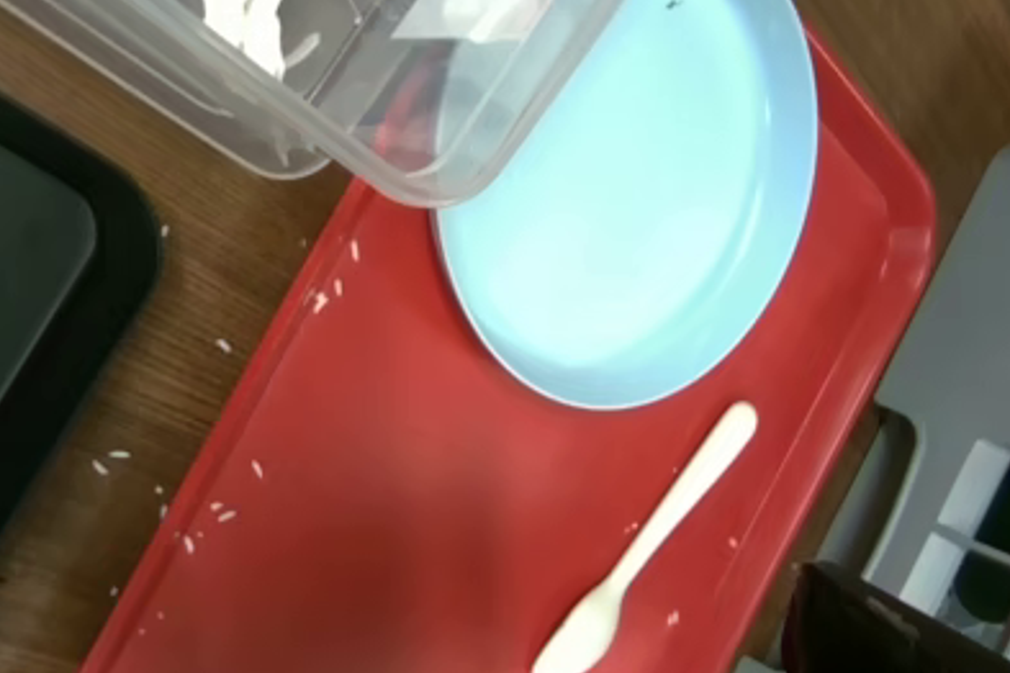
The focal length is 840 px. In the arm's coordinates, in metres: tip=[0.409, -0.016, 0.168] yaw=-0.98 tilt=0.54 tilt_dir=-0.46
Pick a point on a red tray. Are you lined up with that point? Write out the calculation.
Red tray: at (325, 633)
Going straight down, the gripper lands at: (112, 319)
Offset right in the image ≈ 0.069 m
Offset up in the image ≈ -0.125 m
Image right, in the arm's axes = (cos(yaw), sin(yaw)) = (cos(-0.98), sin(-0.98)) = (0.557, -0.830)
Image up, in the arm's axes = (-sin(yaw), cos(yaw)) = (0.830, 0.557)
Move = offset right × image right + offset up × image up = 0.069 × (0.557, -0.830) + (-0.125) × (0.830, 0.557) = (-0.065, -0.127) m
Target = tip + move = (0.409, -0.016) + (-0.065, -0.127) = (0.344, -0.143) m
Length of the move = √((-0.065)² + (-0.127)²) = 0.143 m
Lined up (within 0.02 m)? 0.143 ≥ 0.02, so no
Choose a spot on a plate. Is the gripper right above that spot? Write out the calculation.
Plate: at (618, 253)
Going straight down, the gripper lands at: (112, 319)
Offset right in the image ≈ 0.193 m
Offset up in the image ≈ 0.010 m
Image right, in the arm's axes = (cos(yaw), sin(yaw)) = (cos(-0.98), sin(-0.98)) = (0.557, -0.830)
Image up, in the arm's axes = (-sin(yaw), cos(yaw)) = (0.830, 0.557)
Move = offset right × image right + offset up × image up = 0.193 × (0.557, -0.830) + 0.010 × (0.830, 0.557) = (0.116, -0.155) m
Target = tip + move = (0.409, -0.016) + (0.116, -0.155) = (0.525, -0.171) m
Length of the move = √(0.116² + (-0.155)²) = 0.194 m
Lined up (within 0.02 m)? 0.194 ≥ 0.02, so no
